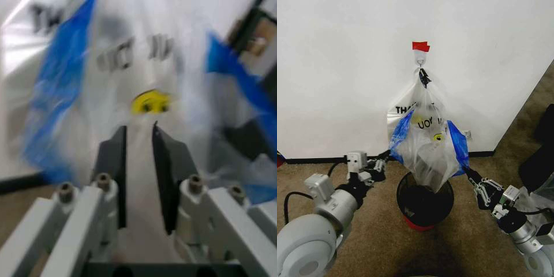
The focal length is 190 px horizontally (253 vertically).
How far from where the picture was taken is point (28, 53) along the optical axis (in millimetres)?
308

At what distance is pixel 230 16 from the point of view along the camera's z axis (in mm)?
598

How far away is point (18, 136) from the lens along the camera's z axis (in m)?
0.37

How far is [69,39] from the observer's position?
9.18 inches

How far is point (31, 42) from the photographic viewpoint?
30.3 cm

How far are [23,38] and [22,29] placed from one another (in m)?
0.01

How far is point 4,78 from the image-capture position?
0.30 metres

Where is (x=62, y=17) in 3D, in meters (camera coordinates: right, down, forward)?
(-0.130, -0.156, 0.311)

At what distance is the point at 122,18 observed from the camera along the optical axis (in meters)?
0.37

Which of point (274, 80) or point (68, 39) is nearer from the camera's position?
point (68, 39)

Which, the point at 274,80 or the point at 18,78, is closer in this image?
the point at 18,78

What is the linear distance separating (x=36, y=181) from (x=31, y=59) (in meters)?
0.36

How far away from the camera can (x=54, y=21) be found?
0.31m

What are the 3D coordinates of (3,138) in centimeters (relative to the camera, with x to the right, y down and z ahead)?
(-32.4, 0.0, 42.3)

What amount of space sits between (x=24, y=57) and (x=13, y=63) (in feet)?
0.06

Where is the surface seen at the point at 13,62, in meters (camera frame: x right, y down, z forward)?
(-0.211, -0.096, 0.301)

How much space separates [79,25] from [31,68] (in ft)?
0.48

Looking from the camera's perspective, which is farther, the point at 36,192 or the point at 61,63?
the point at 36,192

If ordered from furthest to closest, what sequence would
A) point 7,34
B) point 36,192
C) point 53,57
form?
point 36,192 > point 7,34 > point 53,57

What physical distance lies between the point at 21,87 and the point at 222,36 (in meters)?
0.60

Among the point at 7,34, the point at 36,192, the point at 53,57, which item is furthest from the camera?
the point at 36,192

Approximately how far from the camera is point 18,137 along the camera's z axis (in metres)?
0.38

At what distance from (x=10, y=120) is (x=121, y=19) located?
26.3 cm
